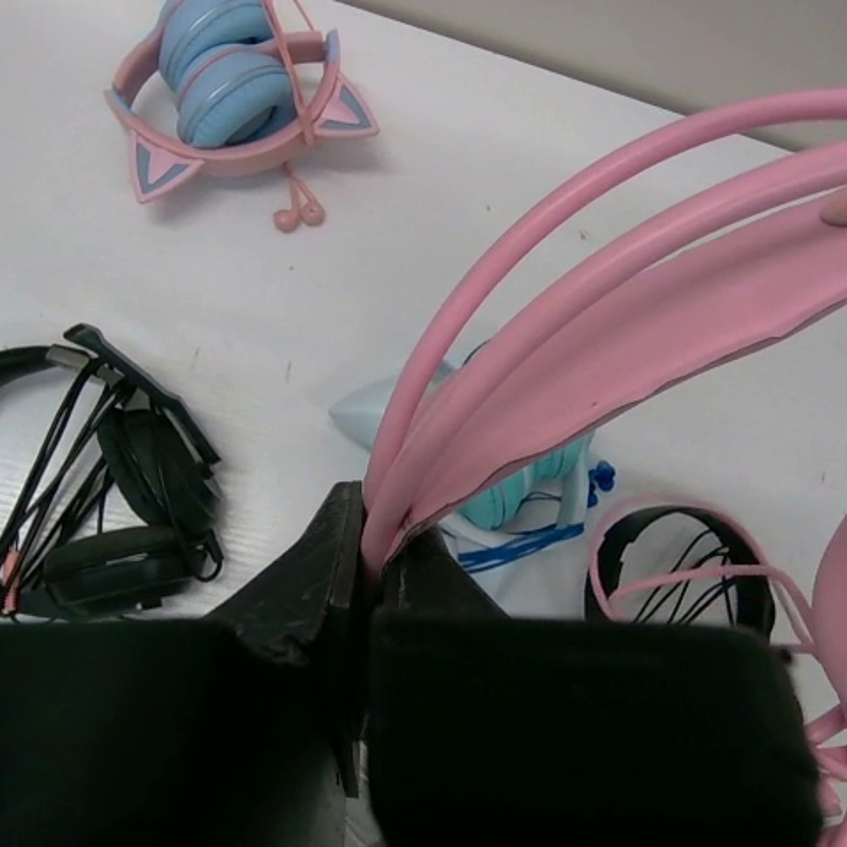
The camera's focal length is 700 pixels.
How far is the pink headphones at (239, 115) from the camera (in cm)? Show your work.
Real span ≈ 17.2 cm
Endpoints: (115, 115), (371, 115)
Span in pixels = 371 − 115 = 256 px
Distance from the camera = focal length × real span ÷ span in pixels = 700 × 17.2 ÷ 256 = 47.0 cm
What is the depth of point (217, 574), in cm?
45.5
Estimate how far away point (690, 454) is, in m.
0.543
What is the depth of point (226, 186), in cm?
51.1
